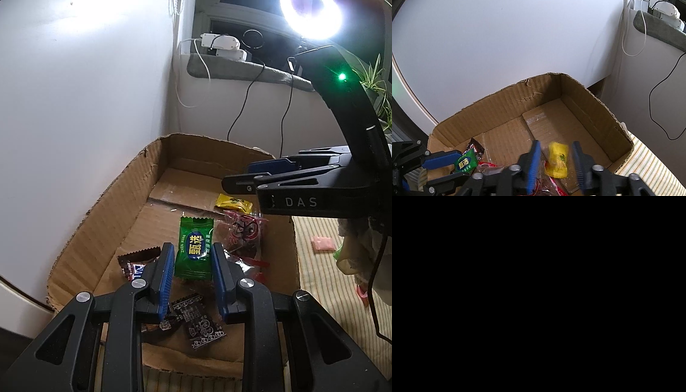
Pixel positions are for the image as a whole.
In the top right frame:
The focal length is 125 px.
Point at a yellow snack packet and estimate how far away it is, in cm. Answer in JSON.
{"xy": [558, 161], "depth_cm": 14.3}
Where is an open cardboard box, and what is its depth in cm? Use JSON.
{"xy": [513, 86], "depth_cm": 18.1}
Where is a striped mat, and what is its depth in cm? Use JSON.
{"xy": [645, 177], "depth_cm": 13.2}
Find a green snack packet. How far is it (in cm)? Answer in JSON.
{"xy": [466, 163], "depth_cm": 9.7}
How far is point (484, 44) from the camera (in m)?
0.162
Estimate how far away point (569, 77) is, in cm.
18.1
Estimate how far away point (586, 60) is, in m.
0.351
